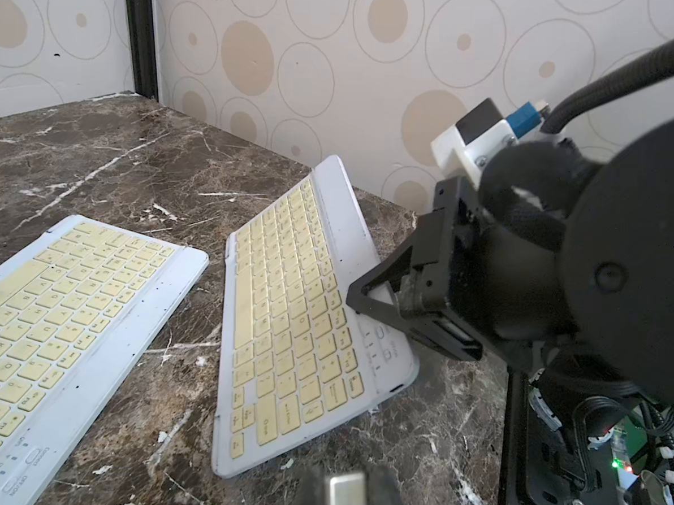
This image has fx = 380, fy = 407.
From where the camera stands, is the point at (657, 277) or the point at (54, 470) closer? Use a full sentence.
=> Depth-wise, of the point at (657, 277) and the point at (54, 470), the nearer is the point at (657, 277).
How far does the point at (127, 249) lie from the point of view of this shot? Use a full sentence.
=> The point at (127, 249) lies at roughly 37.6 centimetres from the camera.
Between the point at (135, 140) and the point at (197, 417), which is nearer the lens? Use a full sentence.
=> The nearer to the camera, of the point at (197, 417) and the point at (135, 140), is the point at (197, 417).
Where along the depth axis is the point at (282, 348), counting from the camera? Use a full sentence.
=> The camera is separated from the point at (282, 348) by 27.4 centimetres.
